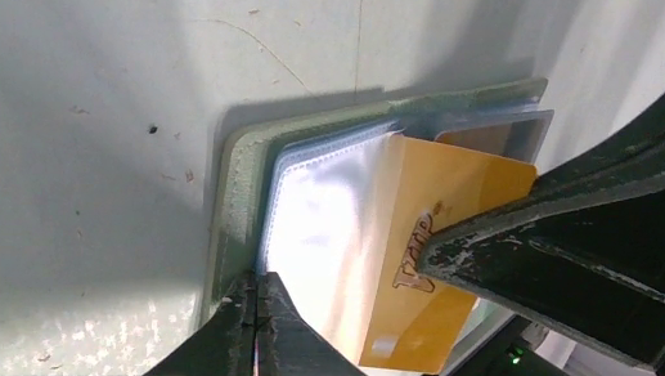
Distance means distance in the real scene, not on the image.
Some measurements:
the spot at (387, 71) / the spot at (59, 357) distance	11.1 cm
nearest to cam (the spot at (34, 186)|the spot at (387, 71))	The spot at (34, 186)
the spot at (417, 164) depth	17.6 cm
